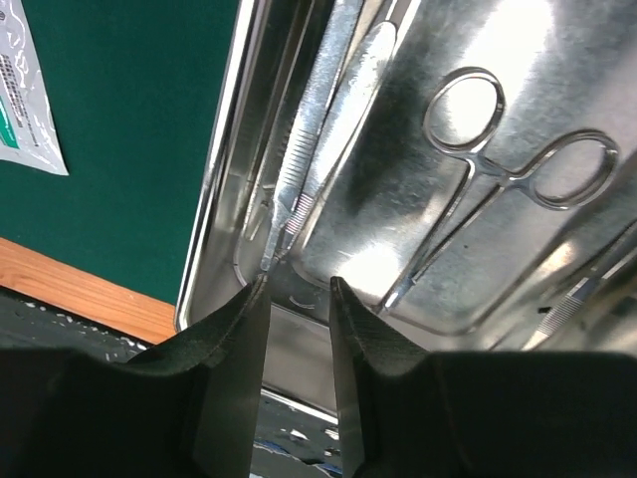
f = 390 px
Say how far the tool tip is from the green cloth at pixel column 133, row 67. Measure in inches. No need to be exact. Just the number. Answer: 4
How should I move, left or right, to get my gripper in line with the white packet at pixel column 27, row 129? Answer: left
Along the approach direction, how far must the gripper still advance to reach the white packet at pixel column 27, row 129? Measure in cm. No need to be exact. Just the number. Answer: 6
